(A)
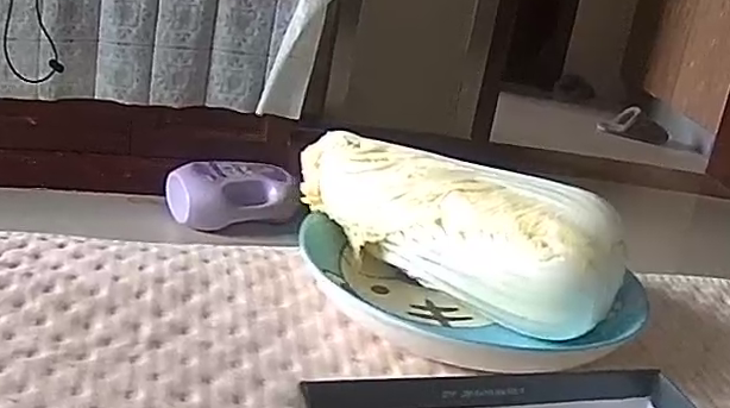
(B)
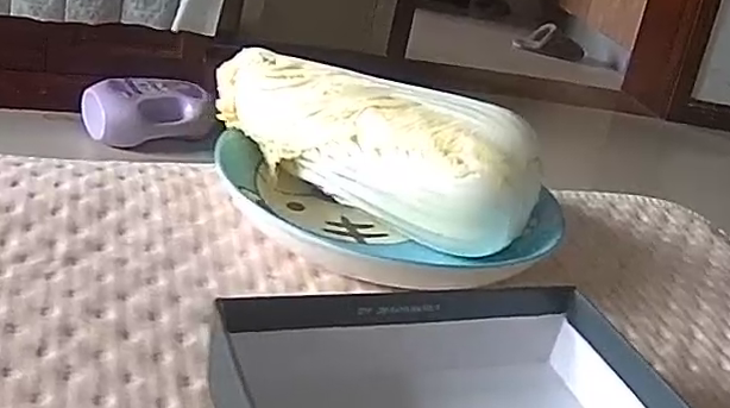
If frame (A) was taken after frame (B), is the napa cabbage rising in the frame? No
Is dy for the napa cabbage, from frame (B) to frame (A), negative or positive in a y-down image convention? Positive
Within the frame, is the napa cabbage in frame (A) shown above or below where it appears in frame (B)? Below
